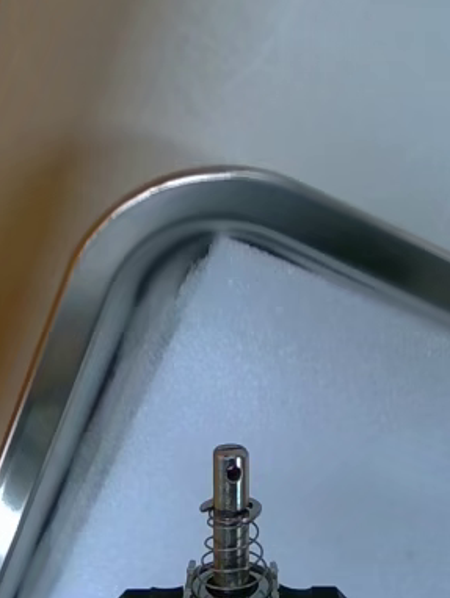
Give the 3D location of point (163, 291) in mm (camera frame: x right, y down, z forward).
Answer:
(-16, -2, 167)

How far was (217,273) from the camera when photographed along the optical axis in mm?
166

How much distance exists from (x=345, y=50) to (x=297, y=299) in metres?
0.064

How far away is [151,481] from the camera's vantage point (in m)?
0.185

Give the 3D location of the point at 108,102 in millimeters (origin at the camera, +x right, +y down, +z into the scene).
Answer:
(-30, -50, 159)

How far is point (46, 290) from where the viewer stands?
173 millimetres

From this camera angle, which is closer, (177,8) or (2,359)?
(177,8)

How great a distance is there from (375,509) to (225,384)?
0.062 meters

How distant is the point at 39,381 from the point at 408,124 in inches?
4.42

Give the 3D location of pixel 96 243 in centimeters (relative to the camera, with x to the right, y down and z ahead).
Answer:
(-2.8, -1.2, 13.8)

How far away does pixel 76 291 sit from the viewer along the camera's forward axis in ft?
0.461

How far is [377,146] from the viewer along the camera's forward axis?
16.0cm

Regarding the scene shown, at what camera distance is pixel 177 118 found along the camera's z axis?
16.0cm

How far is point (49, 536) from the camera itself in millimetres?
190

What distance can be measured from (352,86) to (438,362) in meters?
0.078

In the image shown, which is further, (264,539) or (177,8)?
(264,539)

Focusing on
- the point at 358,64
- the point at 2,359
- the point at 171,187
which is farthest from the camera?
the point at 2,359

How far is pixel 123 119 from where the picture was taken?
16.1cm

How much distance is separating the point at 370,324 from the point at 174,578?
0.103 m

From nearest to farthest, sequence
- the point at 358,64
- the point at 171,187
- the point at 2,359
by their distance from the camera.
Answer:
the point at 171,187
the point at 358,64
the point at 2,359

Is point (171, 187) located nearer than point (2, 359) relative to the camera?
Yes

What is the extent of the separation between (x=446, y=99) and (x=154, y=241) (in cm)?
8.3

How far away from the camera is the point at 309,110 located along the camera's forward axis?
0.520 ft
